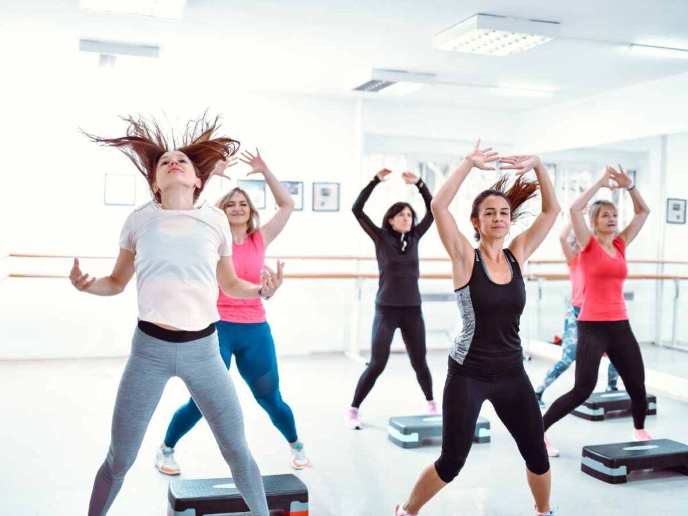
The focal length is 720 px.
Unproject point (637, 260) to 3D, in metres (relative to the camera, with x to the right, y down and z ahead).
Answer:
(2.68, 0.02, 6.59)

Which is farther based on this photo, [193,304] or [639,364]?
[639,364]

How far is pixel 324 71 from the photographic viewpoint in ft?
20.0

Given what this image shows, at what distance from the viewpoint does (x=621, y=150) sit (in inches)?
261

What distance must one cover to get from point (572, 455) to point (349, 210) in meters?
3.95

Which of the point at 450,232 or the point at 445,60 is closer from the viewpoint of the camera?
the point at 450,232

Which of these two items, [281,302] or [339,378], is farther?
[281,302]

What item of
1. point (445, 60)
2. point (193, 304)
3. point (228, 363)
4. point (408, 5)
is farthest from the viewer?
point (445, 60)

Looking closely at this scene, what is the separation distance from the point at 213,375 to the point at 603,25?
3487 mm

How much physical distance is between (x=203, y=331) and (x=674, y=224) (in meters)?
5.00

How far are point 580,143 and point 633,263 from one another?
129cm

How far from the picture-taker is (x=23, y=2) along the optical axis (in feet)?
14.0

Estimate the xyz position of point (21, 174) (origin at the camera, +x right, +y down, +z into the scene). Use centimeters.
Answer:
(-293, -76, 657)

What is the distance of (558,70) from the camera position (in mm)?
5906

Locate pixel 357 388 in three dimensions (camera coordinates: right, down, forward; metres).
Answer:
(0.09, 0.84, 4.68)

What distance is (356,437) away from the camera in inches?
176

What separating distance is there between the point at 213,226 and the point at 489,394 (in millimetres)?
1175

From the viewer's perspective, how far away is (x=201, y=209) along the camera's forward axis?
2.54 metres

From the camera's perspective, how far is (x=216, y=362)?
244cm

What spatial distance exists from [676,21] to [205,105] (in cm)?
421

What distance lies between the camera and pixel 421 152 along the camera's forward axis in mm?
7910

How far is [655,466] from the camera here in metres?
3.78

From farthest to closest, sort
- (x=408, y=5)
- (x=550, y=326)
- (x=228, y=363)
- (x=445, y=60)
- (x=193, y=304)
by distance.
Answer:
(x=550, y=326)
(x=445, y=60)
(x=408, y=5)
(x=228, y=363)
(x=193, y=304)
